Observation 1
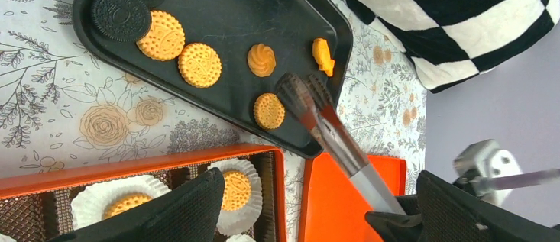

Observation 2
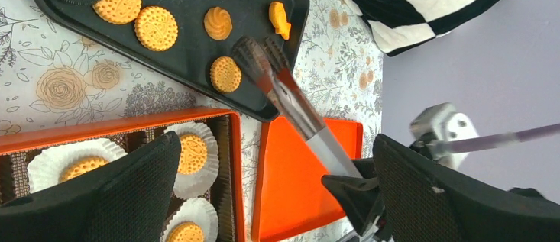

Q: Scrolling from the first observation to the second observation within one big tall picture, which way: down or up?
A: down
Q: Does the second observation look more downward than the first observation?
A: yes
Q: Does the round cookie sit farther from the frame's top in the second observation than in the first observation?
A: no
